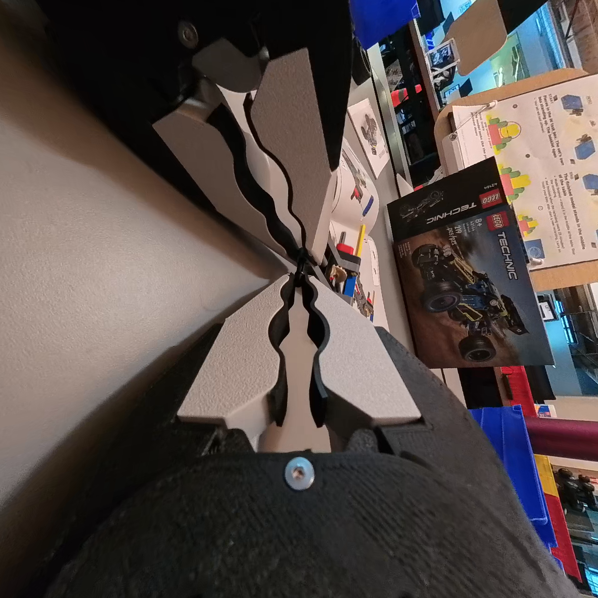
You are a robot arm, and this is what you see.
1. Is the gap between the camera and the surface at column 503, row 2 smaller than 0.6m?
No.
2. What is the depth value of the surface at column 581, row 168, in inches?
15.1in.
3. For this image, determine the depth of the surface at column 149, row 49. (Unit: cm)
7.9cm.
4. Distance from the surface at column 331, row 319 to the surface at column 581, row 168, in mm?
550mm.
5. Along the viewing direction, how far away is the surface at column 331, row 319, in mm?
97mm.
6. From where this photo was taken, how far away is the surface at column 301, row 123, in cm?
9.4cm.
